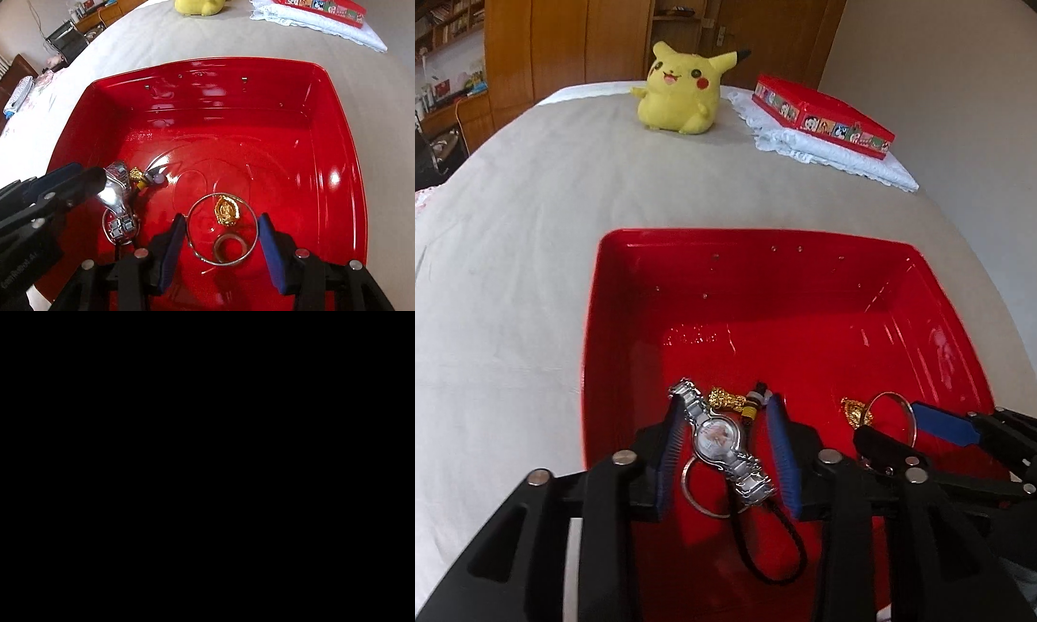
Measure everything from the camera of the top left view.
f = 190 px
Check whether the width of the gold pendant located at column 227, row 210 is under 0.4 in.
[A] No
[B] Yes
[A]
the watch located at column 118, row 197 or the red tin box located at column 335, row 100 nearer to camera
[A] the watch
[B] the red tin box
[B]
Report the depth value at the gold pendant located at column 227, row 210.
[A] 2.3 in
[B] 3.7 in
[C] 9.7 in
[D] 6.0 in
[D]
